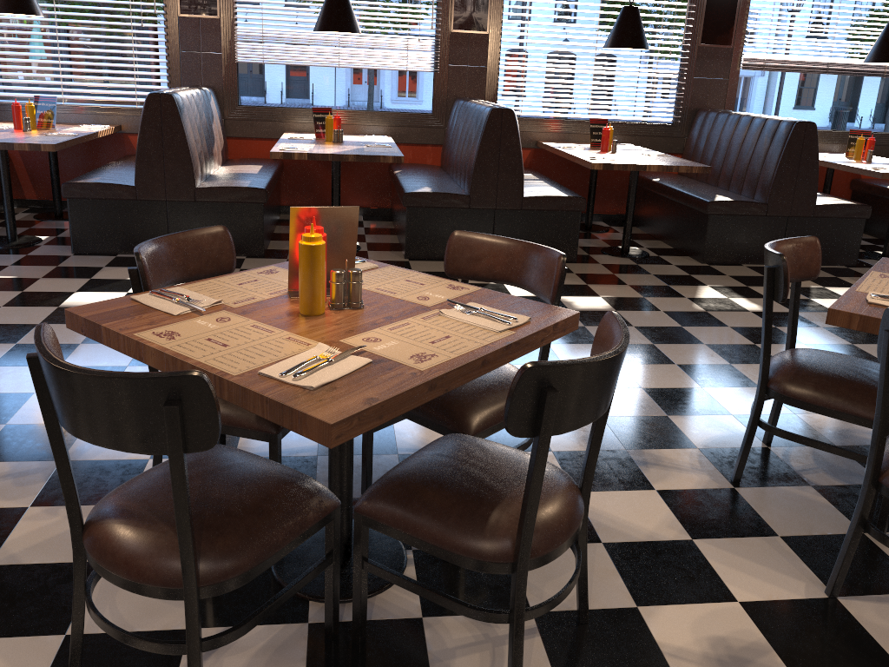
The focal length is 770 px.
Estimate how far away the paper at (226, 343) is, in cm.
179.8
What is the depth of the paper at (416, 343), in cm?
188.4
